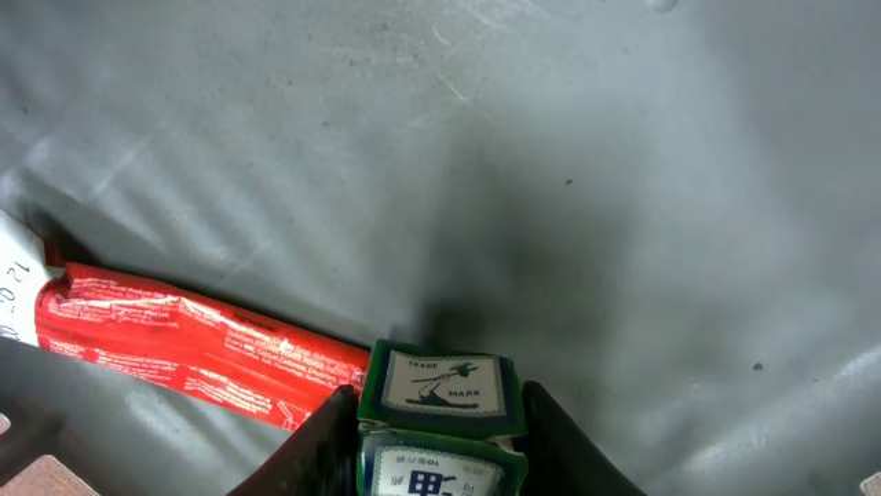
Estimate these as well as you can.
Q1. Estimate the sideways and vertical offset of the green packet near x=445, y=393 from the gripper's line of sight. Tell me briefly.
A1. Shift 0.2 cm to the right and 1.2 cm up.

